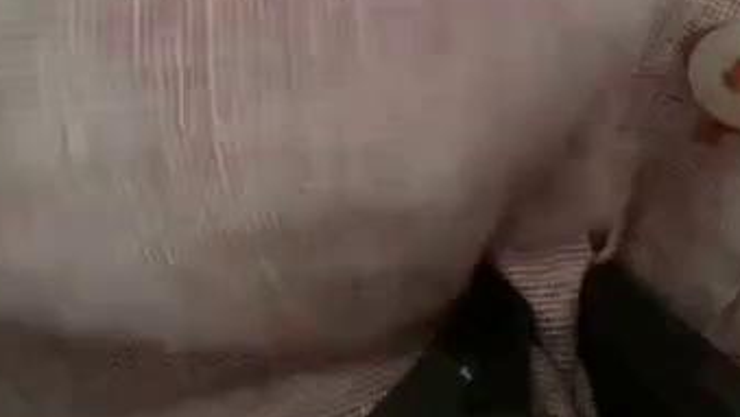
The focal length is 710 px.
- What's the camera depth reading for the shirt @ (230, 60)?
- roughly 11.3 centimeters
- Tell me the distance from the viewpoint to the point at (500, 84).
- roughly 10.6 centimeters
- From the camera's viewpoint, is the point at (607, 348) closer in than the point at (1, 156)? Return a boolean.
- true
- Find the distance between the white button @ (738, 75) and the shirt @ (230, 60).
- roughly 8.0 centimeters
